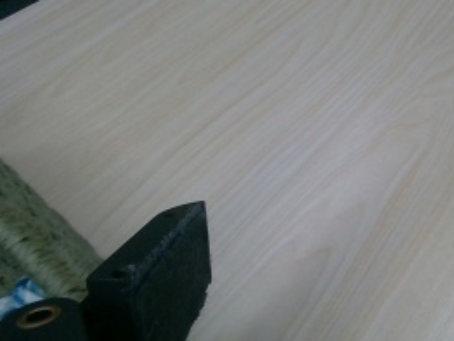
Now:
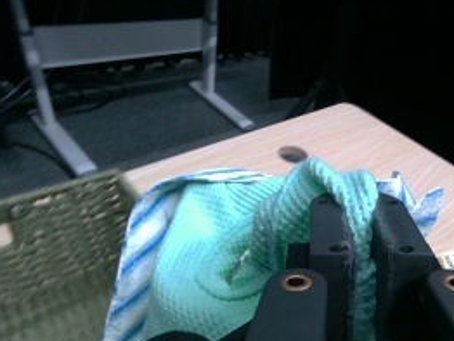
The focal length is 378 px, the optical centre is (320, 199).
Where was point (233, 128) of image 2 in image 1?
out of view
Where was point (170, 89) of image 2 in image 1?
out of view
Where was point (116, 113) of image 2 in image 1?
out of view
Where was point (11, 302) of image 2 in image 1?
out of view
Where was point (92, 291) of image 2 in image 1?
out of view
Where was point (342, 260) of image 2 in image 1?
on the gripper
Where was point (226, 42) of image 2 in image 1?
out of view
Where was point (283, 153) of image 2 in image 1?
out of view
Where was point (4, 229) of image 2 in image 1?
out of view
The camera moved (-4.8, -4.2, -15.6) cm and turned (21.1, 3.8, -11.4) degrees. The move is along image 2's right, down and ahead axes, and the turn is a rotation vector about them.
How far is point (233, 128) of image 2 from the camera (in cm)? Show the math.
Same point in image 1: out of view, so can't triangulate
Depth by eye ≈ 184.8 cm
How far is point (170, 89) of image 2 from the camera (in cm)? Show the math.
Same point in image 1: out of view, so can't triangulate
Depth by eye ≈ 200.2 cm
